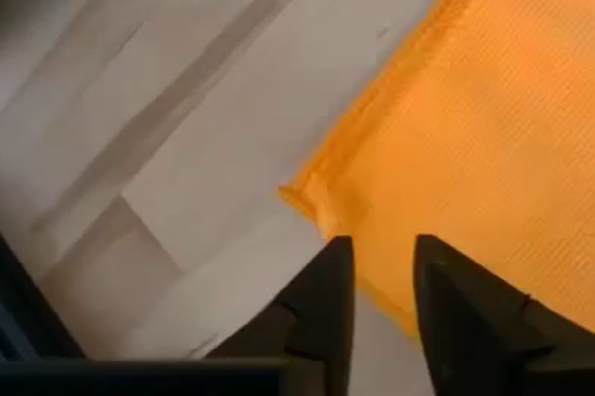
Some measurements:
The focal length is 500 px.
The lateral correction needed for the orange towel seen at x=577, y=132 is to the right.
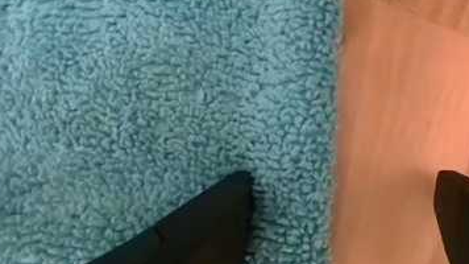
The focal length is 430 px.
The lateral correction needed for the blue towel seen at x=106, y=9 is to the left.
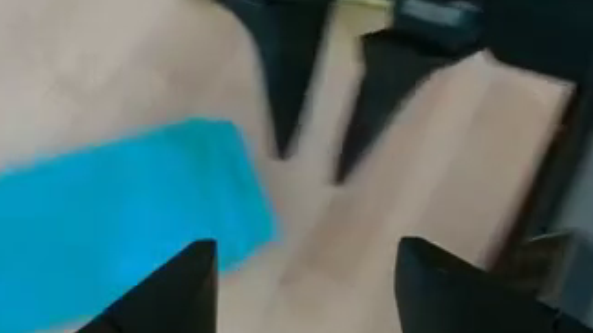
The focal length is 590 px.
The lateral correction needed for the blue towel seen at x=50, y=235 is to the left.
